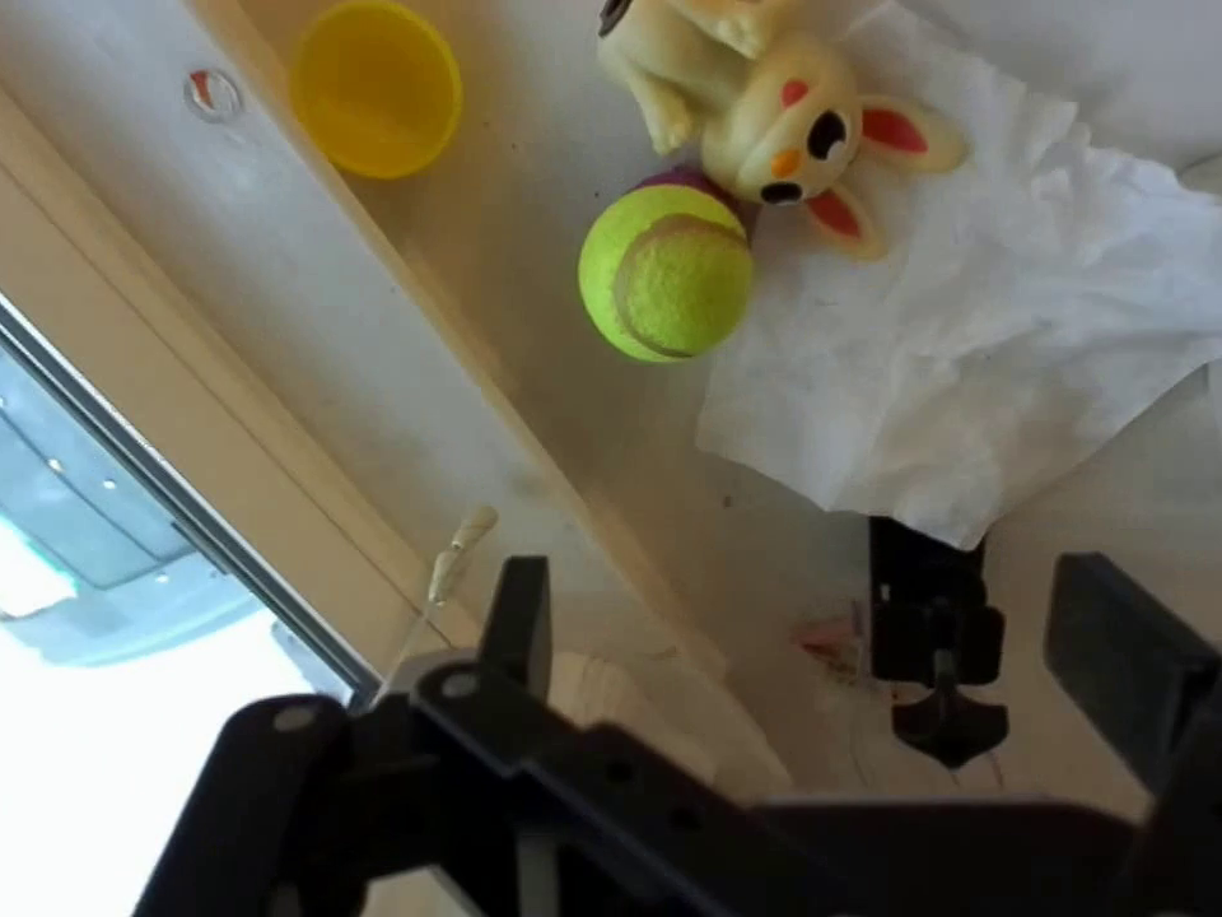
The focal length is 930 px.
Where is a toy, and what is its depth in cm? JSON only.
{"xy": [733, 80], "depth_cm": 30.4}
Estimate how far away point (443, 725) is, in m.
0.108
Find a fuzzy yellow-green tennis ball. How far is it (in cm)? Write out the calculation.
Position in the image: (666, 263)
Opposite edges: (666, 185), (666, 361)
Size in pixels = 361 - 185 = 176 px
Actual size ≈ 6.1 cm
Depth = focal length · actual size / size in pixels = 930 · 6.1 / 176 = 32.2 cm
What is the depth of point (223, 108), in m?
0.312
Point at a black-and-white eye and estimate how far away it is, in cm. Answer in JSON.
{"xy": [830, 131], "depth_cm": 31.3}
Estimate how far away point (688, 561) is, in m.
0.489
